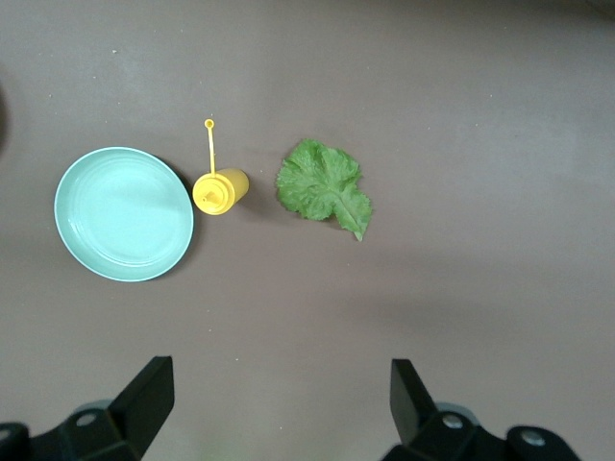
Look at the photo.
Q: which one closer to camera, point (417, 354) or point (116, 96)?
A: Point (116, 96).
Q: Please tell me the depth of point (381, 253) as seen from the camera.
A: Approx. 579 millimeters.
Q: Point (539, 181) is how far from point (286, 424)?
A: Approx. 570 millimeters.
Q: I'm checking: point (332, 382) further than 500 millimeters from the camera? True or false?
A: True.
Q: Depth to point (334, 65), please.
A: Approx. 524 millimeters.
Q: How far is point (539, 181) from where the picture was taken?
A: Approx. 557 millimeters.
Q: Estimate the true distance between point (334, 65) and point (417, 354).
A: Approx. 471 millimeters.
